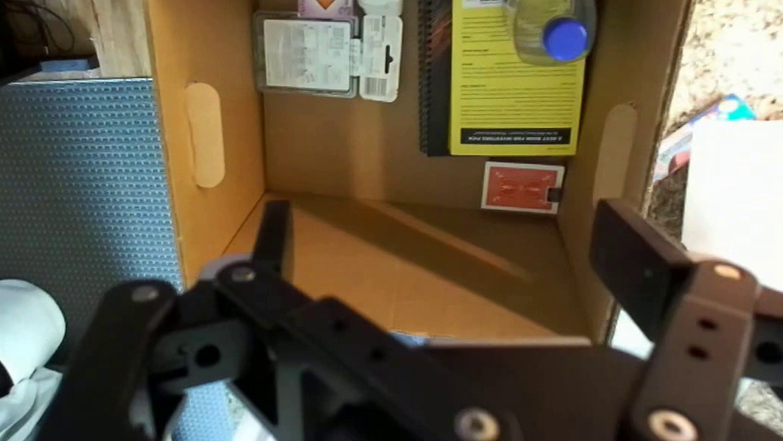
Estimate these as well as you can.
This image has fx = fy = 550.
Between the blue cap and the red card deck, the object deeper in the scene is the red card deck.
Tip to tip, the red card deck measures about 0.092 m.
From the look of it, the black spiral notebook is 0.647 m from the camera.
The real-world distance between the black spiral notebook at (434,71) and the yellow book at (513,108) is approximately 0.099 m.
